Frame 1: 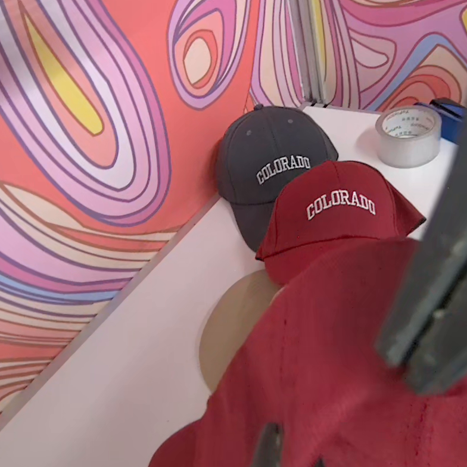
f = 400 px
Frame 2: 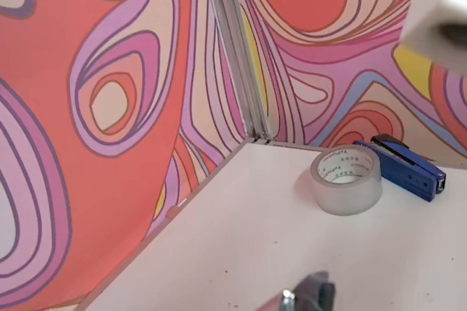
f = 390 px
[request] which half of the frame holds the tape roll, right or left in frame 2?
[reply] Right.
